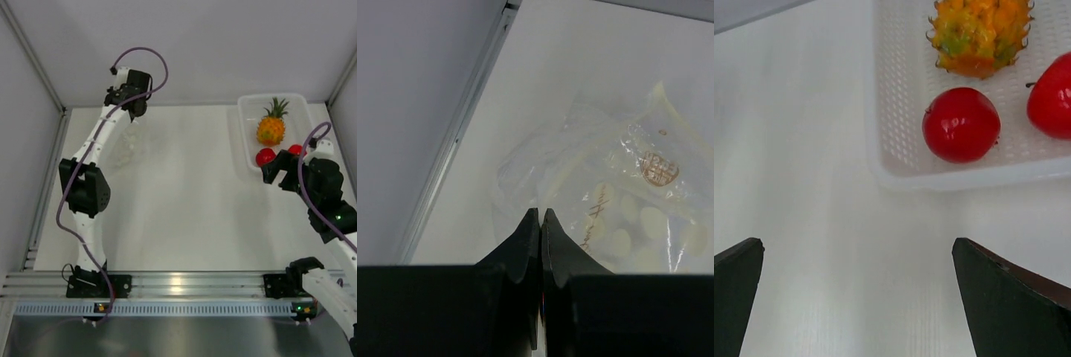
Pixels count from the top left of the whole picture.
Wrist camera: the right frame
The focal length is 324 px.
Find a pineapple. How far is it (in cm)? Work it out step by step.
Pixel: (981, 33)
Opposite edges: (929, 39), (1024, 39)
Size in the image = 1024 - 929 = 95 px
True size ≈ 9.7 cm
Distance from the camera = focal length · true size / size in the image = 324 · 9.7 / 95 = 33.1 cm
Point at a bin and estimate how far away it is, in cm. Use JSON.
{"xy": [886, 107], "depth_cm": 34.1}
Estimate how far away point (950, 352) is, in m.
0.327
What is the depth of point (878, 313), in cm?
36.4
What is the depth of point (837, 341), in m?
0.373
